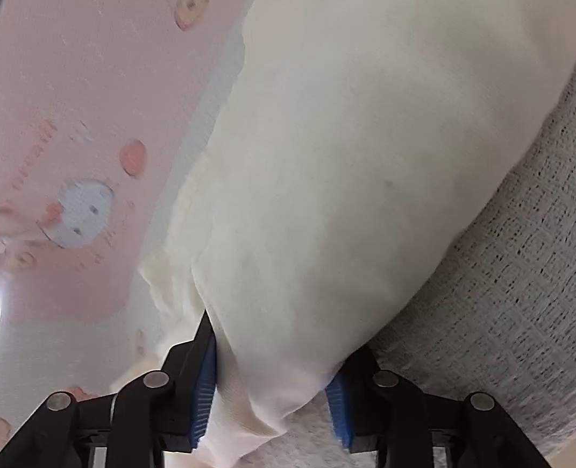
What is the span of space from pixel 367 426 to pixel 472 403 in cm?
2.5

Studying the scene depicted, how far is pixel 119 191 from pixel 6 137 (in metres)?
0.246

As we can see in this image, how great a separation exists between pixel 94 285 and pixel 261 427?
1.630ft

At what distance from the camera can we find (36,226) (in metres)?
0.465

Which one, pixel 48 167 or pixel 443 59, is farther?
pixel 48 167

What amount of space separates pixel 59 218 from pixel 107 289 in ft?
0.506

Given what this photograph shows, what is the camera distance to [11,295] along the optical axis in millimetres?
389

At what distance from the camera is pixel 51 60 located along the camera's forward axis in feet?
1.197

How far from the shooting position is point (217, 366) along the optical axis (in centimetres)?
9.5

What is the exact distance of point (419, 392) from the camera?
0.066 meters

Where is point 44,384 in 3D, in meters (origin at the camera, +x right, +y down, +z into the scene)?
(-0.325, 0.210, 0.324)

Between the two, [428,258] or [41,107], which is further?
[41,107]

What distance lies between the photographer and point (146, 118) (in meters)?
0.432

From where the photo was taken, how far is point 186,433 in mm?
60

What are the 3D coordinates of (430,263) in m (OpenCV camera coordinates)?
(0.038, 0.008, 0.083)

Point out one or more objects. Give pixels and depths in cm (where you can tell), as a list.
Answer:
- pink Hello Kitty sheet [84,103]: 41.0 cm
- cream garment [379,120]
- white waffle blanket [567,291]

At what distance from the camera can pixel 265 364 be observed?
91 millimetres
